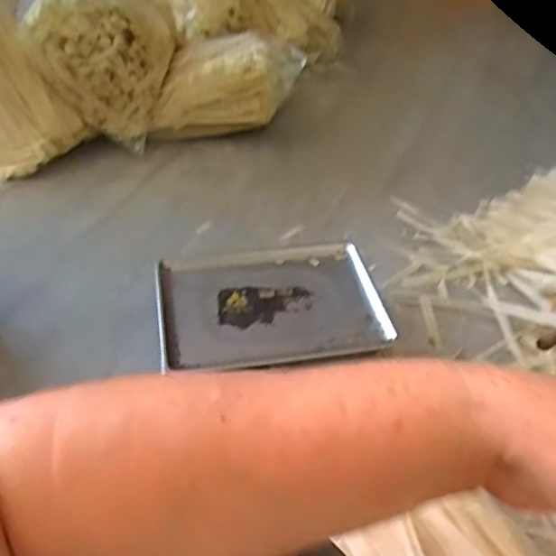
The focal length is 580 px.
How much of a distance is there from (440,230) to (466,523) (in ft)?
2.566

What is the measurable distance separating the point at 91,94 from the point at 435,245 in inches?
33.14

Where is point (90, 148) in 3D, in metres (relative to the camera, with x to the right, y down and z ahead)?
(-0.436, -0.302, 1.363)

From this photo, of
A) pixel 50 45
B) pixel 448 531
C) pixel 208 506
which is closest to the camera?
pixel 208 506

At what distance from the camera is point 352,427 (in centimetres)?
21.2

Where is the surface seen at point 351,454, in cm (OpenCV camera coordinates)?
(2.7, 6.4, 21.2)

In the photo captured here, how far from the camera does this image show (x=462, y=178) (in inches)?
52.24

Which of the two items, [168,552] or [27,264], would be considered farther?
[27,264]

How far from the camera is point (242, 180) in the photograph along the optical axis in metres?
1.356

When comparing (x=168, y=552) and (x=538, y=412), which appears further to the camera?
(x=168, y=552)

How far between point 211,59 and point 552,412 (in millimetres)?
1295

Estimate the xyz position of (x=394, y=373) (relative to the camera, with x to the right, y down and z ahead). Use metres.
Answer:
(0.045, 0.036, 0.223)

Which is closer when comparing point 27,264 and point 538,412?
point 538,412

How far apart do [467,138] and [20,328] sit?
110.3 centimetres

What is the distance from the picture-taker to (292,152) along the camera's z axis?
55.92 inches

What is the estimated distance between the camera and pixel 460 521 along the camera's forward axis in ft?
1.813

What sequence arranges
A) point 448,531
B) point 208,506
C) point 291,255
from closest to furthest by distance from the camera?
point 208,506, point 448,531, point 291,255

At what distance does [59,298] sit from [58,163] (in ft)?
1.444

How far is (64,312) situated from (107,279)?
12.5 cm

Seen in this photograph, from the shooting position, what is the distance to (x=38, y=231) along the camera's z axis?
114.8 centimetres

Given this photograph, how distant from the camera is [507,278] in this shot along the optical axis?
1.090 metres

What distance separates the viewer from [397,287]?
1.092 m

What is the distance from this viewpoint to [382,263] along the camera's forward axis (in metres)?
1.142
